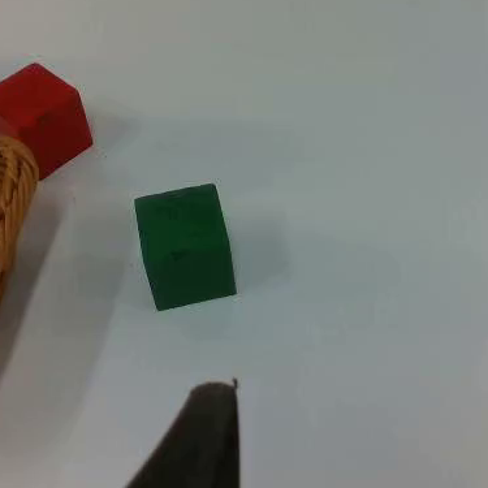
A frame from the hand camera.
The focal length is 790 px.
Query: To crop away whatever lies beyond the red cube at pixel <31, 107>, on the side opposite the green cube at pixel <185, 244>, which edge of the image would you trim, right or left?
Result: left
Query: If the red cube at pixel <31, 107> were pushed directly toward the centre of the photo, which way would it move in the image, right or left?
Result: right
